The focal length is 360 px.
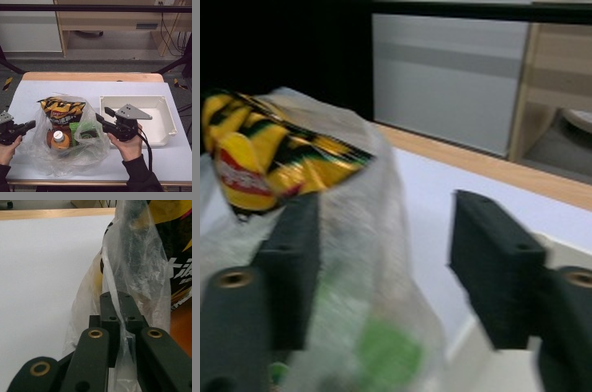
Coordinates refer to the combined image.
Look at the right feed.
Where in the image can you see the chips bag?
[266, 159]

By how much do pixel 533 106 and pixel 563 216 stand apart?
1264 millimetres

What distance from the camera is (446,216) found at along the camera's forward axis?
1.393 feet

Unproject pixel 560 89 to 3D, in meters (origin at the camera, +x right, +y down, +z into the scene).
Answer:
(0.589, -0.388, 1.350)

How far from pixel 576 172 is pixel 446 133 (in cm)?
56.2

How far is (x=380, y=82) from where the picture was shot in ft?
5.35

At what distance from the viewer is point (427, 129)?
5.453 feet

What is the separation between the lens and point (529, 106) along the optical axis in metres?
1.50

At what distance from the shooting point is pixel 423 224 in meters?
0.41

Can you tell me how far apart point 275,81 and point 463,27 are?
29.42 inches

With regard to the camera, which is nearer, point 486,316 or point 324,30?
point 486,316

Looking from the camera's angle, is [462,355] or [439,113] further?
[439,113]

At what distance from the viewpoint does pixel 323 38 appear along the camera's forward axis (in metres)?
1.41

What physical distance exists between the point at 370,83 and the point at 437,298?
1342 millimetres

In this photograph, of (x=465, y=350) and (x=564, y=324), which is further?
(x=465, y=350)

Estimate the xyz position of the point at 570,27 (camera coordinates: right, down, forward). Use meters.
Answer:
(0.567, -0.557, 1.228)

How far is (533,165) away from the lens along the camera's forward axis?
1.62m

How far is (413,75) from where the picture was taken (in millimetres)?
1552
